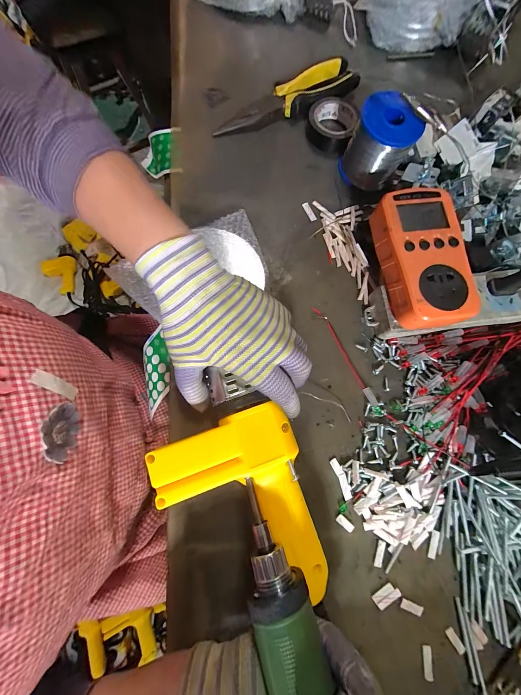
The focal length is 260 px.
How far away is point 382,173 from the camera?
0.293 metres

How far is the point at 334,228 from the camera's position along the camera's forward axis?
0.299 meters

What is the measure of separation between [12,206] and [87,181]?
126.3 cm

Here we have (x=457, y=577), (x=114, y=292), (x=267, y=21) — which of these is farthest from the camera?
(x=114, y=292)

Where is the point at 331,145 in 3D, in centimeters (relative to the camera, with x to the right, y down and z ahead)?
(9.0, -25.4, 32.3)

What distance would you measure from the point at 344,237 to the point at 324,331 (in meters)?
0.114

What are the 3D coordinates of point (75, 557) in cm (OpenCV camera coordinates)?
(-12.3, 14.0, 17.6)

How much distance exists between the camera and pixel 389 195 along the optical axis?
0.239m

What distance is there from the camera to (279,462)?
207 millimetres

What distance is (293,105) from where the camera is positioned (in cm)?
31.2

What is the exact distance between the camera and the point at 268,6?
346mm

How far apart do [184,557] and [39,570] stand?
116 millimetres

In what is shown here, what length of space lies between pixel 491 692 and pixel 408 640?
0.252 ft

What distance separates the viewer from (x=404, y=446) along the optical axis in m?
0.265

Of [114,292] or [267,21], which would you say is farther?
[114,292]

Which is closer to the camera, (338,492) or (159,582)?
(338,492)

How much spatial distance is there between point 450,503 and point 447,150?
0.376m

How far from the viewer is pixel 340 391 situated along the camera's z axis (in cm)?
27.3

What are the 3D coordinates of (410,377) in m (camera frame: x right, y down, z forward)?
(0.158, 0.031, 0.273)

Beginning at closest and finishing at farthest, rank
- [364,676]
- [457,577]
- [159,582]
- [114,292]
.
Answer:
[364,676] < [457,577] < [159,582] < [114,292]

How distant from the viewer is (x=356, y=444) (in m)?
0.263

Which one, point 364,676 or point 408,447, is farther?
point 408,447

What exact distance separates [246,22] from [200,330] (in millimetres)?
467
